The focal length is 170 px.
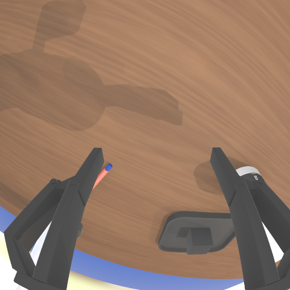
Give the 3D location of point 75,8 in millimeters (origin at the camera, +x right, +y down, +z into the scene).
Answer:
(-75, -142, 124)

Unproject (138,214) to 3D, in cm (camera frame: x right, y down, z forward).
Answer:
(-1.1, 11.6, 26.2)

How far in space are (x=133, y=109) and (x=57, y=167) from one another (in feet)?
0.493

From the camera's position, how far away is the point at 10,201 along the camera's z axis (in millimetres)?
311

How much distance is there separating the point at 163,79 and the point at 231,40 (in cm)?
8.3

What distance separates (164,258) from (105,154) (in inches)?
12.48

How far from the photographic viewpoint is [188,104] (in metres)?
0.168

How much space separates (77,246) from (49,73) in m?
0.410

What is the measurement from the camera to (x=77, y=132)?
19.6cm

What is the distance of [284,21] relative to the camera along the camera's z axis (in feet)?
0.337

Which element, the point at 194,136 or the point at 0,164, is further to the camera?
the point at 0,164

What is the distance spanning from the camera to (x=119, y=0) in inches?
4.72

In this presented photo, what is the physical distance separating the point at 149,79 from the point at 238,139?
12.5 cm

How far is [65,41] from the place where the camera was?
0.469 feet

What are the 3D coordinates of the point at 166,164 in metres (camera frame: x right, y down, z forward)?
(0.027, 0.025, 0.207)

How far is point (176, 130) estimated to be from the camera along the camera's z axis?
0.183 meters

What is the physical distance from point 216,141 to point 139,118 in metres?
0.093

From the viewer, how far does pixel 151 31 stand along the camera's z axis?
13.5 centimetres

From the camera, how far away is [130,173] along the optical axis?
21.9cm
